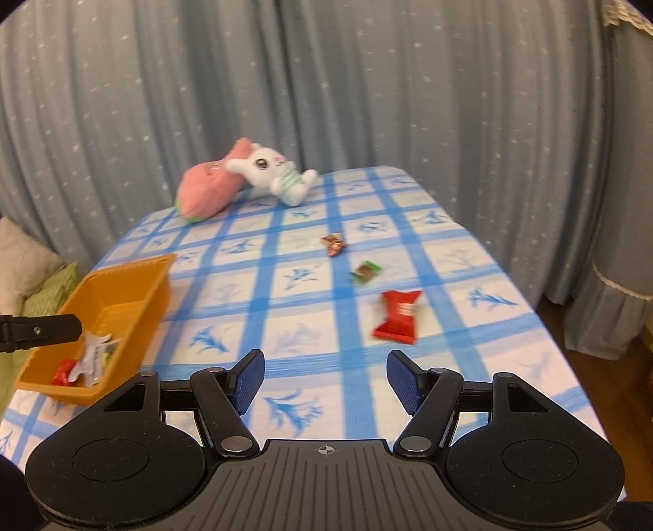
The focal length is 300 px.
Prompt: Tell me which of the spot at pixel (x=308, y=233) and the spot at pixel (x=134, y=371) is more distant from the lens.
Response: The spot at pixel (x=308, y=233)

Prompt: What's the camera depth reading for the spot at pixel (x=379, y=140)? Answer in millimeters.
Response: Around 852mm

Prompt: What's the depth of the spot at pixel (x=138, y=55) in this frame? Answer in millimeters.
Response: Around 598mm

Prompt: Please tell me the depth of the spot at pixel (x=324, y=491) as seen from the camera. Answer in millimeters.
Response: Around 45mm

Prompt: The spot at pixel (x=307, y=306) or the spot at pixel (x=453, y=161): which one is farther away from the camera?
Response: The spot at pixel (x=453, y=161)

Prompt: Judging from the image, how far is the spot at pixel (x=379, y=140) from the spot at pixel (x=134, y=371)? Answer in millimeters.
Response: Around 863mm

